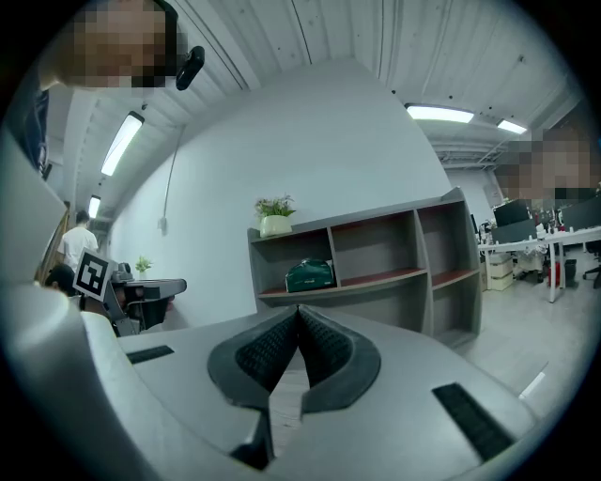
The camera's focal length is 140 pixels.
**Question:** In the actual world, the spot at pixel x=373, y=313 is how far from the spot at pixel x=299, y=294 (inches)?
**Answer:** Estimated: 13.1 inches.

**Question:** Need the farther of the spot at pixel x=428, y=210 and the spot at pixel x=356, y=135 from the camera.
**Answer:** That's the spot at pixel x=356, y=135.

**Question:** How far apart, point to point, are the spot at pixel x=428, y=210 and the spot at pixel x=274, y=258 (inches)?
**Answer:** They're about 26.7 inches apart.

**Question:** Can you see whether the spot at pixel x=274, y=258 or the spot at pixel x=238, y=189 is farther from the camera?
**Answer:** I'd go with the spot at pixel x=238, y=189.

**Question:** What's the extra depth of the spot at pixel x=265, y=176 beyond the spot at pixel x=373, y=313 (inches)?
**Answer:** 8.4 inches more distance.

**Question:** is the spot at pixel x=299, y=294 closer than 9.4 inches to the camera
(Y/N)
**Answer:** N

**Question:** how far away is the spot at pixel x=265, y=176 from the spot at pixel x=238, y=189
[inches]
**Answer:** Somewhere around 7.2 inches.

